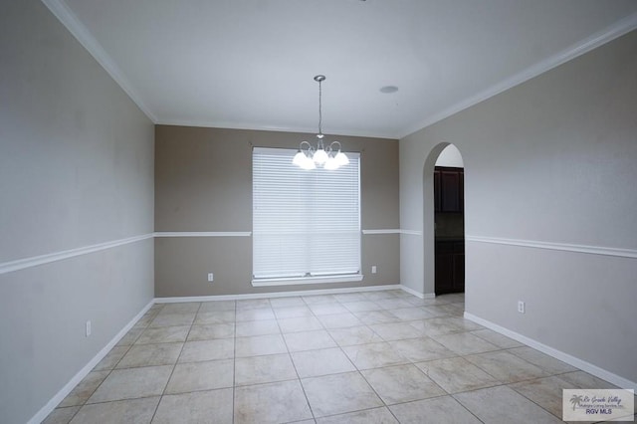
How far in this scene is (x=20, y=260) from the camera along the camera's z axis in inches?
71.3

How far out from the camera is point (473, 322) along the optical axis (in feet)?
12.7

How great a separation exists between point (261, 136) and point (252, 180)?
721 millimetres

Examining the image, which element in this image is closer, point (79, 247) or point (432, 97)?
point (79, 247)

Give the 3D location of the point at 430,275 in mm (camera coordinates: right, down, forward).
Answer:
(1776, 1003, 4953)

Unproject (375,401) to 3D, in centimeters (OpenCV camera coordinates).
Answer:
(41, 137, 225)

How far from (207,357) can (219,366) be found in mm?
240

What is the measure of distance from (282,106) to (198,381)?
3.25 m

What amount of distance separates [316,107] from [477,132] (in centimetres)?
206

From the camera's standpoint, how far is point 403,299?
4.93m

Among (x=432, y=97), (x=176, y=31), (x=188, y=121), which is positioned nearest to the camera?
(x=176, y=31)

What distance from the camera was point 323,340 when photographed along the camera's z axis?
332cm

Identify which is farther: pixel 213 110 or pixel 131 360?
pixel 213 110

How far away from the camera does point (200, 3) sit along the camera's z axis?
2129mm

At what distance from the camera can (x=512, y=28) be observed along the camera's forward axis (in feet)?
7.93

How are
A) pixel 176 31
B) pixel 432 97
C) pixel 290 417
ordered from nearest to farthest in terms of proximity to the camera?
pixel 290 417 → pixel 176 31 → pixel 432 97

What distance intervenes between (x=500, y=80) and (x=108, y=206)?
4200mm

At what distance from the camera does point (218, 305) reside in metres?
4.63

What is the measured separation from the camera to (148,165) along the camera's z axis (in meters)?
4.40

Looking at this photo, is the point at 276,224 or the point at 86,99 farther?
the point at 276,224

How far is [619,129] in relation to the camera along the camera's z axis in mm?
2424

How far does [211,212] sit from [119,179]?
1.64 meters

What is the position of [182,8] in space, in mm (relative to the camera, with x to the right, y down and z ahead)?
(-949, -1422, 2182)
